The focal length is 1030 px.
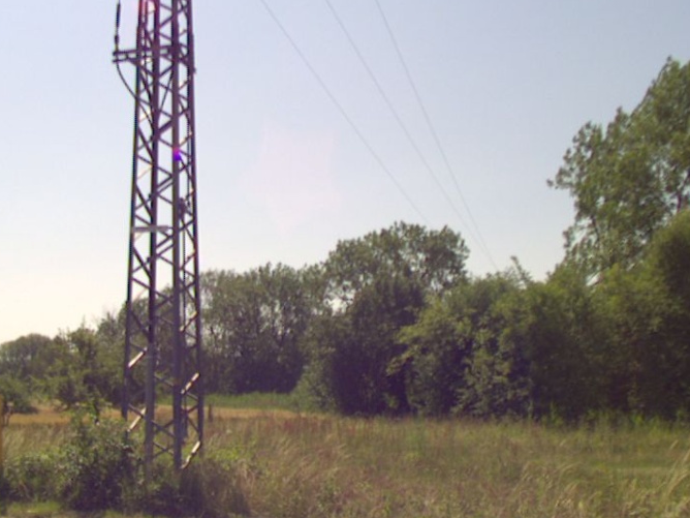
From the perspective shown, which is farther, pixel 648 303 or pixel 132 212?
pixel 648 303

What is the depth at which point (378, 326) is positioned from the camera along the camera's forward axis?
48.5 m

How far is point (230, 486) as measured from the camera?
1461 centimetres

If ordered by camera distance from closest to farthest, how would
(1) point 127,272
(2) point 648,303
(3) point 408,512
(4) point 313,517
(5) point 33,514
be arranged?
(3) point 408,512
(4) point 313,517
(5) point 33,514
(1) point 127,272
(2) point 648,303

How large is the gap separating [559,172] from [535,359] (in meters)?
23.0

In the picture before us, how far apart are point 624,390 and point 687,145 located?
12.1 meters

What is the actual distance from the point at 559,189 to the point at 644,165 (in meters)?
11.8

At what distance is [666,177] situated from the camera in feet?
162

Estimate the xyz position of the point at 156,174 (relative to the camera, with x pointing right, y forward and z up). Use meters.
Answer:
(-3.01, 16.32, 1.31)

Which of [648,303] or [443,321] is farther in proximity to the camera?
[443,321]

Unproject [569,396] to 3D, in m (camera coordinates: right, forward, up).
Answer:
(8.19, 39.15, -4.98)

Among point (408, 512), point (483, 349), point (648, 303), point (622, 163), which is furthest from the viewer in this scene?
point (622, 163)

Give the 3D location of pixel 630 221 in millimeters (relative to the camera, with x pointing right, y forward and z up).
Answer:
(12909, 49805, 1514)

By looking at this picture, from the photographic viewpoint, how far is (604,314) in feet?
130

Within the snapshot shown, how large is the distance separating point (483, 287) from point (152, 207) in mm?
28852

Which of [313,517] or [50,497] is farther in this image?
[50,497]

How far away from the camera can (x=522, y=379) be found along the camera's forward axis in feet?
135

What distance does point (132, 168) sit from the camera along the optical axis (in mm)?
16480

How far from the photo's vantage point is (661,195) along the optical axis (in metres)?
50.9

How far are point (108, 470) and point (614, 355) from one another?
28330mm

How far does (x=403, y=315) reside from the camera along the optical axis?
163 feet

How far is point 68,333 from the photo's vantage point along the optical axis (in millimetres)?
42973

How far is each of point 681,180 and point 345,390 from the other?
56.2ft
